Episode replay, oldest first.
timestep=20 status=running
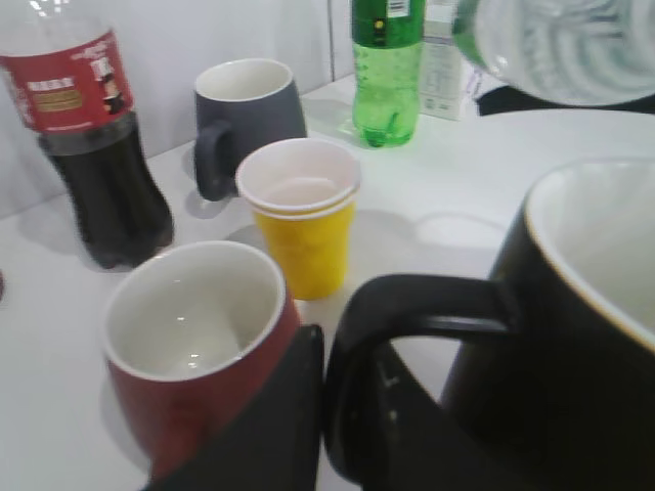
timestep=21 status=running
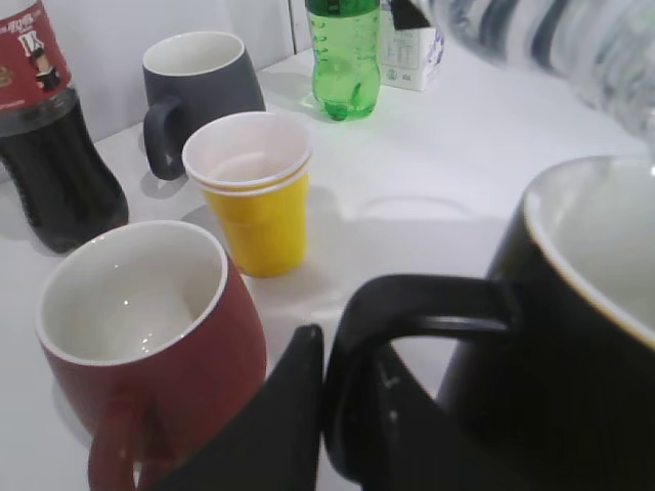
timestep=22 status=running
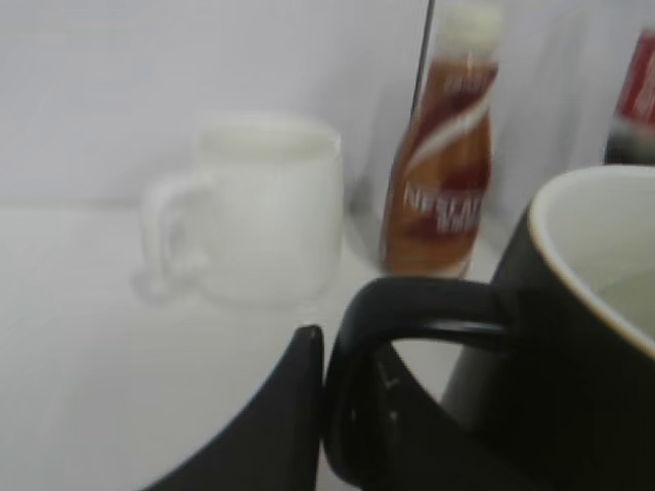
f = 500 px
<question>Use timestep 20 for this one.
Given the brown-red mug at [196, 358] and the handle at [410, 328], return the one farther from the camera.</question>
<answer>The brown-red mug.</answer>
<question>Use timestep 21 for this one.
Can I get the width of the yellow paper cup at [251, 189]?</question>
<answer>57 mm.</answer>
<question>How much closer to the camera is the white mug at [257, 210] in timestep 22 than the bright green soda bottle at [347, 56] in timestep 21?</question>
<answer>168 mm.</answer>
